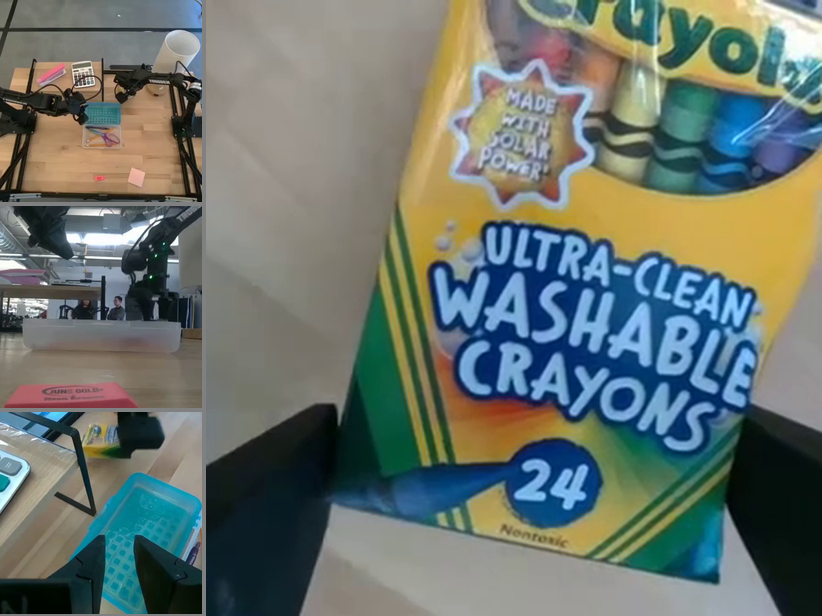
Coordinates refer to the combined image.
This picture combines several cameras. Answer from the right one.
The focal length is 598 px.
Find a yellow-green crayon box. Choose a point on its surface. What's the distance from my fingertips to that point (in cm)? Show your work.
Where the fingertips would meet: pixel (523, 431), depth ~ 10.9 cm
Yellow-green crayon box: pixel (617, 314), depth ~ 8.9 cm
Ahead = object depth - fingertip depth = 8.9 - 10.9 = -2.0 cm
Right of the fingertips ~ 1.2 cm
Down from the fingertips ~ -2.1 cm
Total distance = sqrt(ahead**2 + right**2 + down**2) = sqrt((-2.0)**2 + 1.2**2 + (-2.1)**2) = 3.1 cm
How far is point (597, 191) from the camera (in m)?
0.089
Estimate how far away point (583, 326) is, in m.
0.089
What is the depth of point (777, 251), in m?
0.091
